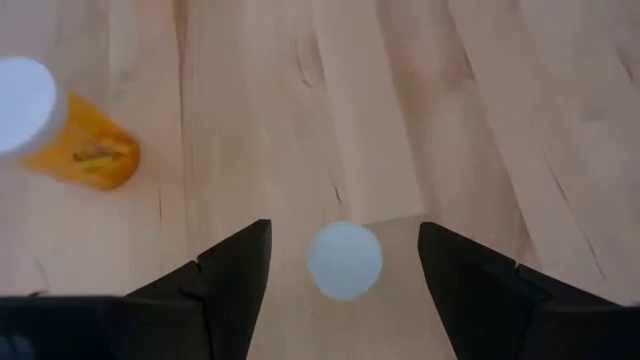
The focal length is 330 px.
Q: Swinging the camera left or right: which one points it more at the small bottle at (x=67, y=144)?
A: left
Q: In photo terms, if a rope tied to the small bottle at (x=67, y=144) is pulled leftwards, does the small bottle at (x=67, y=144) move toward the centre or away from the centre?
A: away from the centre
